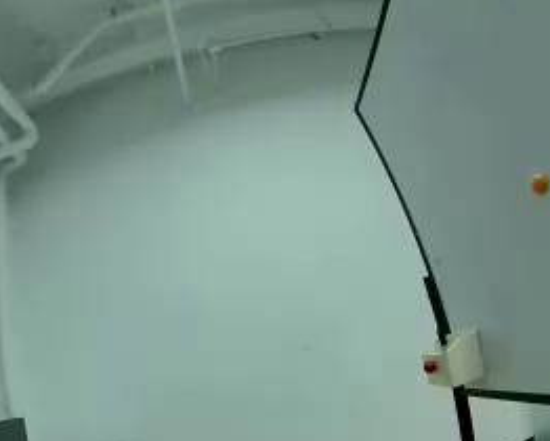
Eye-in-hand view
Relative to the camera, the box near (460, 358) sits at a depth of 0.72 metres.
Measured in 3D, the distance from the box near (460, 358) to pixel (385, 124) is 0.69 metres.
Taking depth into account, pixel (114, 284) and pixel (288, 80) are 2.19 metres apart.
